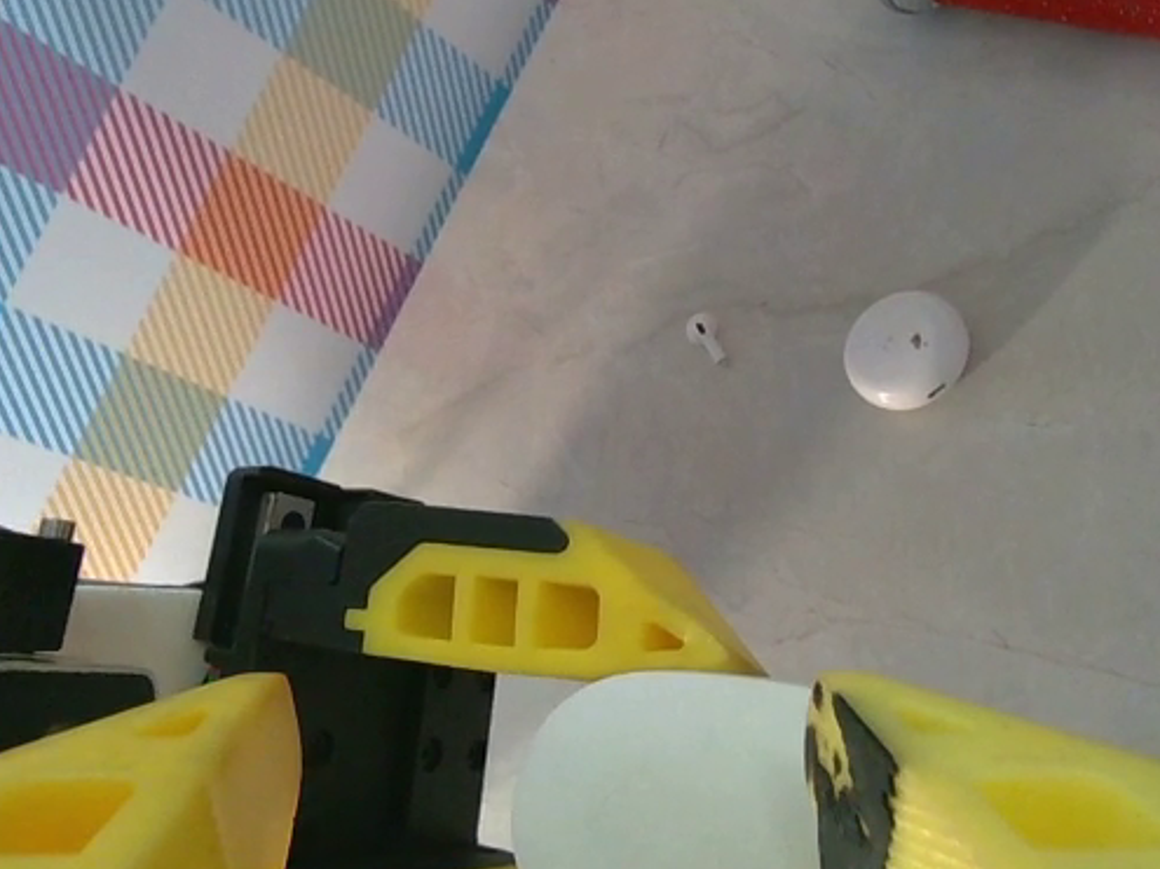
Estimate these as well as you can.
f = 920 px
**Question:** Can you tell me if the small round white disc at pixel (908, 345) is too wide for a gripper that opens to 11cm? Format: JSON
**Answer:** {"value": false}

**Question:** in this photo, which way does the tiny white earbud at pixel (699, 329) have to slide to end up at the small round white disc: right or left? Format: JSON
**Answer:** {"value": "right"}

